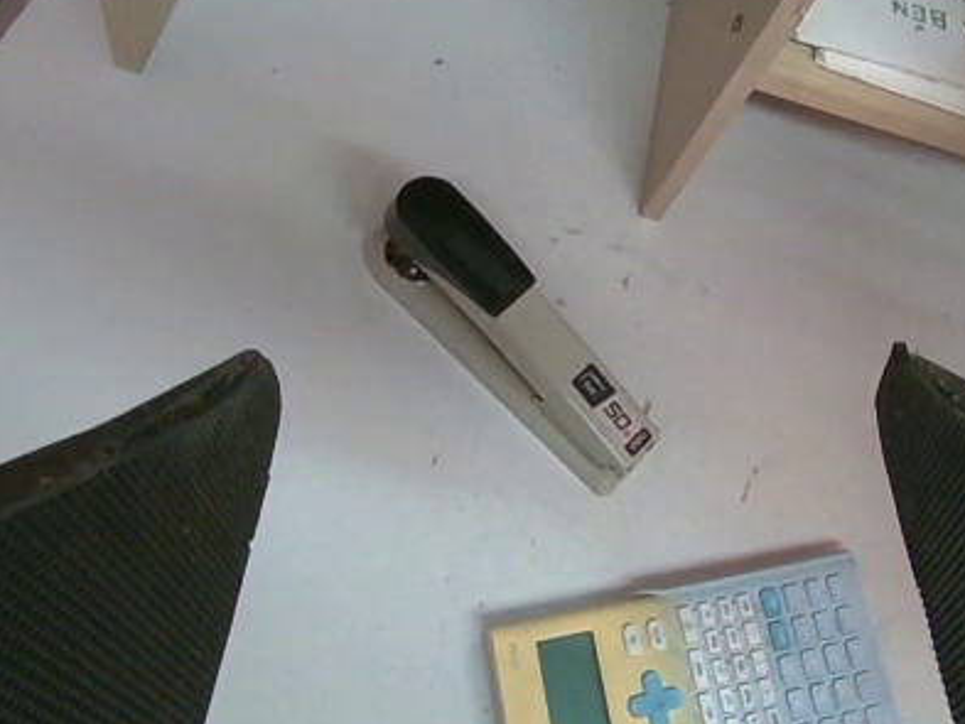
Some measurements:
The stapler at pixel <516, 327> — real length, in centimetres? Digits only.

14.3

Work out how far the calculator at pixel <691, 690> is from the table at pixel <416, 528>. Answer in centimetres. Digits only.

12.4

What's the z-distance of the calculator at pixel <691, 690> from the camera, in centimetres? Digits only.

36.9

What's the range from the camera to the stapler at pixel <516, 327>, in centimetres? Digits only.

38.4

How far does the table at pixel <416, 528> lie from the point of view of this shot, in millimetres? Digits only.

384

